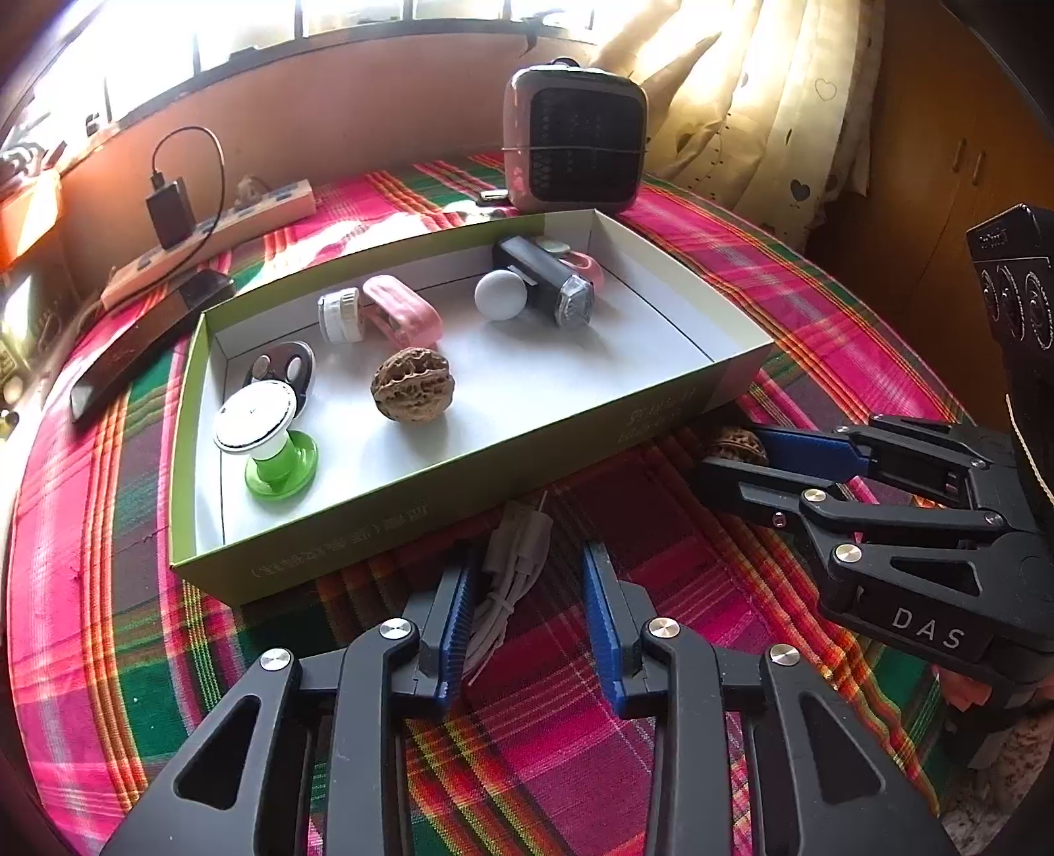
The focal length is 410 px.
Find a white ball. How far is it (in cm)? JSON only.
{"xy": [502, 290], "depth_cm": 18.9}
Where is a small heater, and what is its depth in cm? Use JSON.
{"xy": [576, 126], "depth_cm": 23.5}
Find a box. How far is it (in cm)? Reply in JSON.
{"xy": [547, 400], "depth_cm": 17.1}
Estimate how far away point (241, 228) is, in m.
0.276
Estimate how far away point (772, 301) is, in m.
0.253
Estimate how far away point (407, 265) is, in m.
0.201
